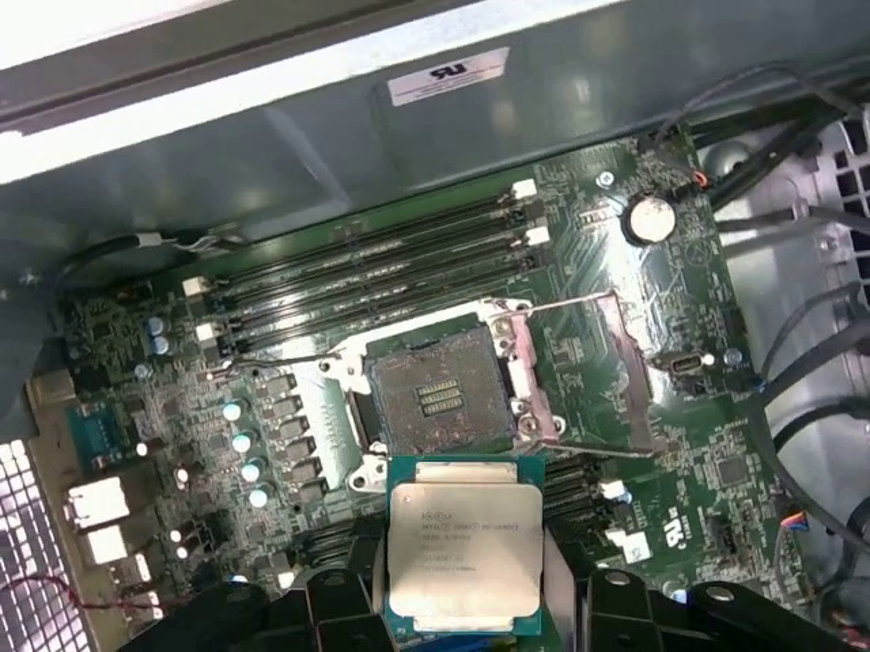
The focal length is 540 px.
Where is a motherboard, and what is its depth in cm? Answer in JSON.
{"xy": [541, 309], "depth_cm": 24.8}
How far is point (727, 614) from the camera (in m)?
0.10
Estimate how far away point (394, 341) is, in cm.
24.8
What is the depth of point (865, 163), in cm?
23.4
